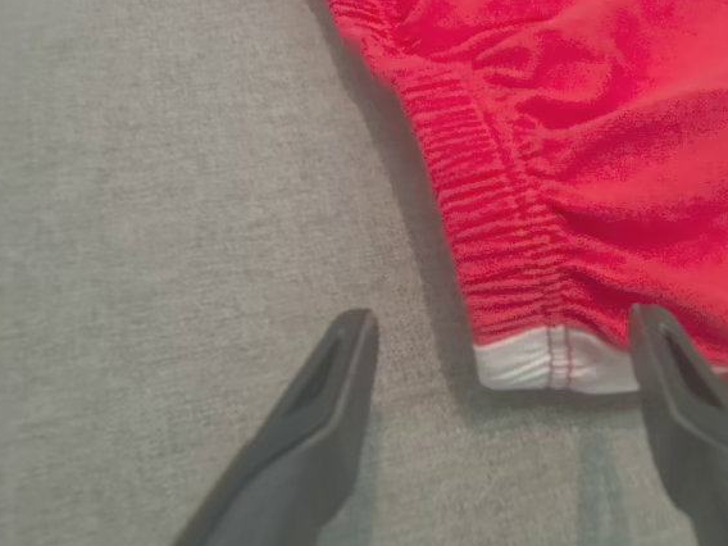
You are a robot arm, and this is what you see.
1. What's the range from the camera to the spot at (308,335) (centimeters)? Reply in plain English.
The spot at (308,335) sits 13.9 cm from the camera.
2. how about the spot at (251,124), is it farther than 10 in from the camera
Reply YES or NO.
NO.
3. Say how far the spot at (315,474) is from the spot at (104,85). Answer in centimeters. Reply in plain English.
The Euclidean distance from the spot at (315,474) to the spot at (104,85) measures 13.7 cm.
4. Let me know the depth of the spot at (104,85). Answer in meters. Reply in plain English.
The spot at (104,85) has a depth from the camera of 0.181 m.
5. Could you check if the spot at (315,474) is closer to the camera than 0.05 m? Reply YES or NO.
NO.
